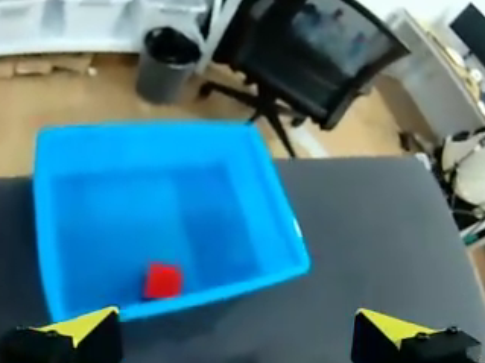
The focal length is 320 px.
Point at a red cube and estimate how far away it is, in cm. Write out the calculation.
Location: (164, 281)
Edge pixels: (145, 280), (183, 280)
Span in the image = 183 - 145 = 38 px
Physical span ≈ 3.4 cm
Distance from the camera = focal length × physical span / span in the image = 320 × 3.4 / 38 = 28.6 cm
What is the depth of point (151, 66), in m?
1.162
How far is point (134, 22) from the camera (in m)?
1.193
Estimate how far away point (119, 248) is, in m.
0.293
